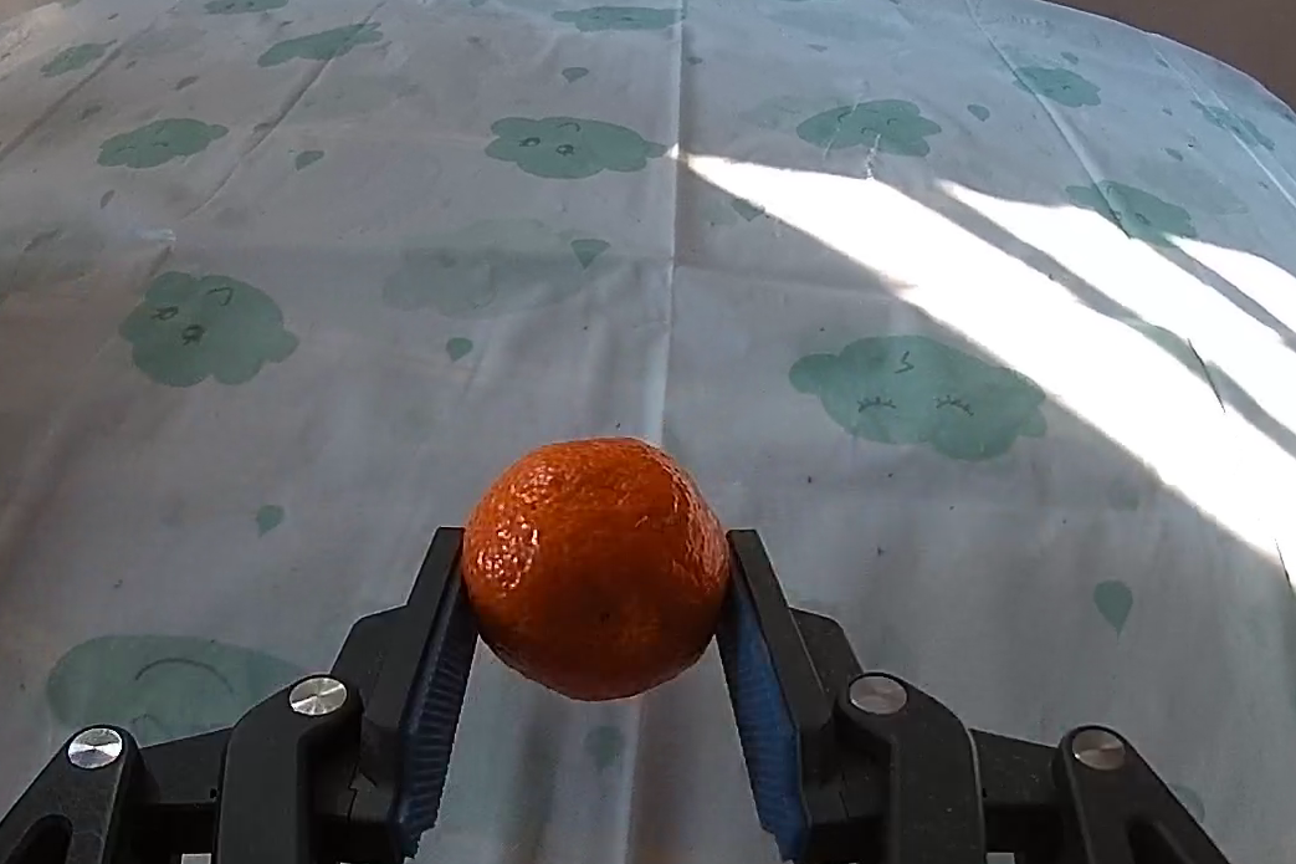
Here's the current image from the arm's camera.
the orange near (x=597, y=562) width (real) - 3.6 centimetres
